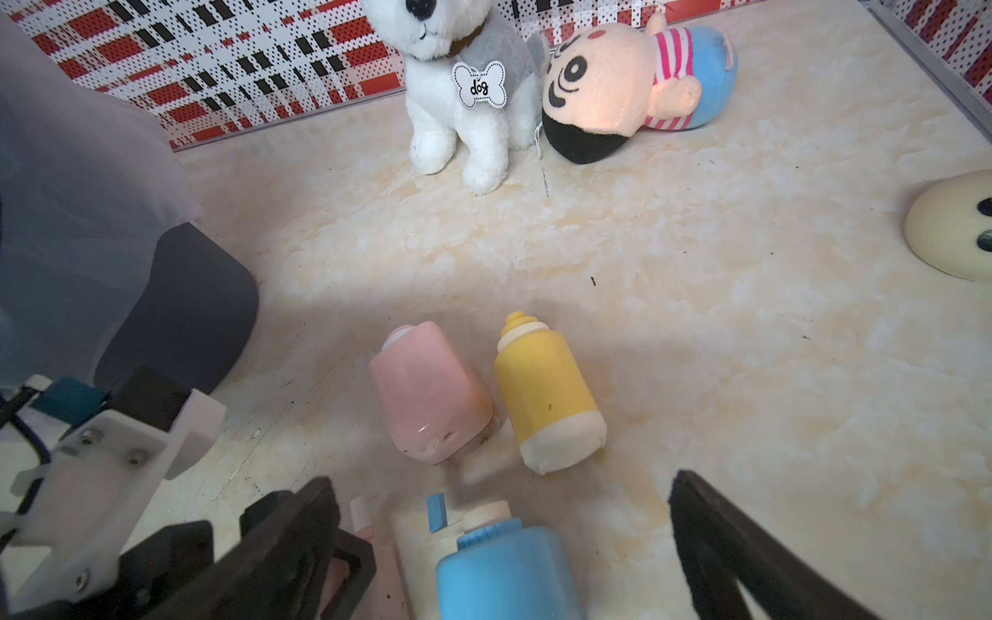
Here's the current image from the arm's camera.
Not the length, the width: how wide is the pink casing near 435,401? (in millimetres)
Approximately 57 millimetres.
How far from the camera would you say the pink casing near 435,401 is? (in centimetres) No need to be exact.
Roughly 21 centimetres from the viewpoint.
